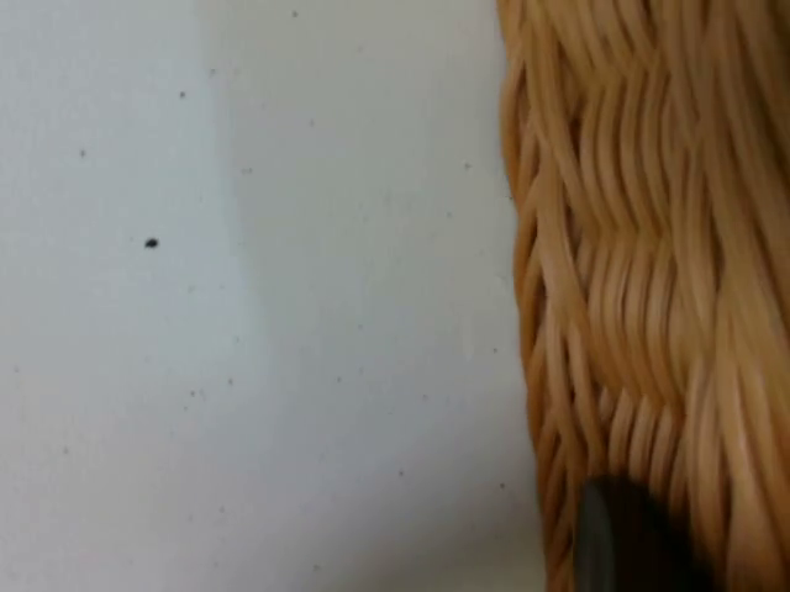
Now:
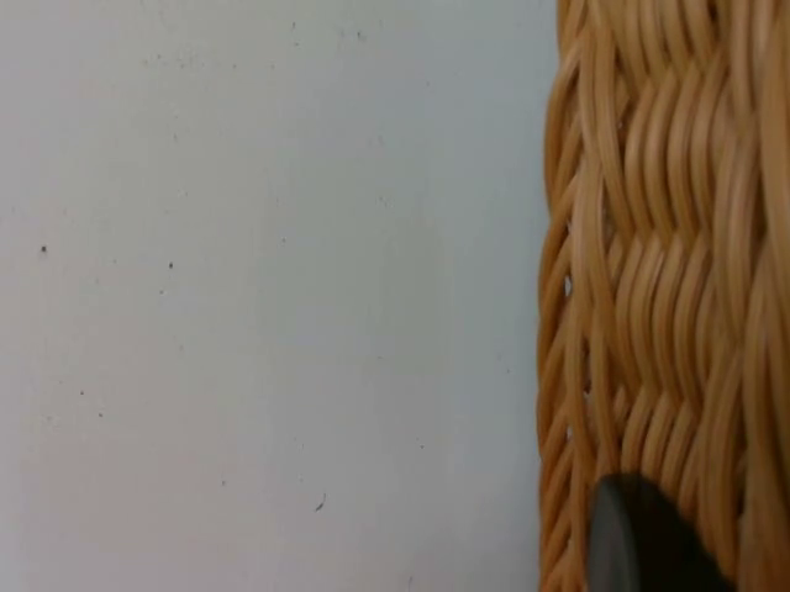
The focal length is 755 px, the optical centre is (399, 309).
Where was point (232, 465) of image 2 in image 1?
out of view
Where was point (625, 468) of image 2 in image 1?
moved
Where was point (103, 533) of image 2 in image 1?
out of view
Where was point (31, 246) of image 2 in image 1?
out of view
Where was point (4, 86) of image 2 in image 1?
out of view
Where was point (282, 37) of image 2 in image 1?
out of view
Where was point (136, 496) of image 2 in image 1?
out of view
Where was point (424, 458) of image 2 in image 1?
out of view
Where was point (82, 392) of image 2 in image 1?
out of view
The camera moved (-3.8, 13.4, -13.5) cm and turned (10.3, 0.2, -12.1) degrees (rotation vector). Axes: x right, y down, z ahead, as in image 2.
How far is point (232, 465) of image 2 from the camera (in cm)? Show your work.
In image 1: out of view, so can't triangulate
Depth ~ 22.2 cm
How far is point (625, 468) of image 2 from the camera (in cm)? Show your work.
In image 1: it moved, so can't triangulate
Depth ~ 12.3 cm
